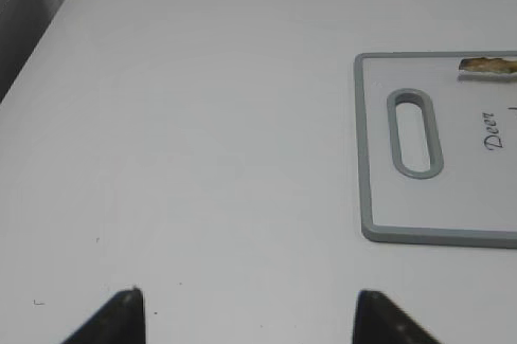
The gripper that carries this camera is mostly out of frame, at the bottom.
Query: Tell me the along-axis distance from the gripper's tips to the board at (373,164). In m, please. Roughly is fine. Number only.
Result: 0.32
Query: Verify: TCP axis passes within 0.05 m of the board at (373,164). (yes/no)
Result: No
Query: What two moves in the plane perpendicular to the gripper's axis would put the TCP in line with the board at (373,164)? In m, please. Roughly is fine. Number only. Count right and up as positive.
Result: [0.11, -0.06]
